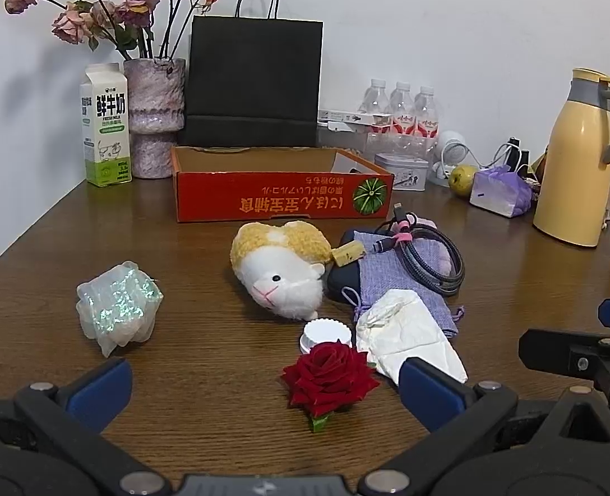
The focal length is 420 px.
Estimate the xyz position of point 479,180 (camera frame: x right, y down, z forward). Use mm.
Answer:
(354, -135, 790)

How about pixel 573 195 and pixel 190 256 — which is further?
pixel 573 195

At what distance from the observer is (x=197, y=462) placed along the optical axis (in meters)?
0.21

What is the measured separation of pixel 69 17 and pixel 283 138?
18.52 inches

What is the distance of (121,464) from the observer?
0.198 feet

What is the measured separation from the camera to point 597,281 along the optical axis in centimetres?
51.5

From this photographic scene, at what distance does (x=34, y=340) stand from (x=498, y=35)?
114.5 cm

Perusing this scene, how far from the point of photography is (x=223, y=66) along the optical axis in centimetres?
74.3

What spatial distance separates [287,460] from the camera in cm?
22.4

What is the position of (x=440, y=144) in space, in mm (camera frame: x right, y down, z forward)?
(325, -244, 937)

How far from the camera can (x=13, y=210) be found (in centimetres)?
85.6

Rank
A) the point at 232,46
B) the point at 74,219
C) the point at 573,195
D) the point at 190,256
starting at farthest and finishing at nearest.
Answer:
the point at 232,46 → the point at 573,195 → the point at 74,219 → the point at 190,256

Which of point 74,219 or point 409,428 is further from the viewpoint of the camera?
point 74,219

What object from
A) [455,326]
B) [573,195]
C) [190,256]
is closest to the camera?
[455,326]

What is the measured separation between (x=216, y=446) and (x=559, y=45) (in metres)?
1.27

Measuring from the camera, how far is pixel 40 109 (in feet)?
2.57

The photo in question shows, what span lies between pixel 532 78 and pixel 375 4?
487 millimetres

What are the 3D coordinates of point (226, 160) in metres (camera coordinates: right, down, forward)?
(-0.147, -0.166, 0.776)

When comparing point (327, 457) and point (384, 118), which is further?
point (384, 118)

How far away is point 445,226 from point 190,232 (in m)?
0.40

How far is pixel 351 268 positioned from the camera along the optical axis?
0.41m

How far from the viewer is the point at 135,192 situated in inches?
27.23

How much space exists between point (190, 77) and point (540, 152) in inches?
37.58
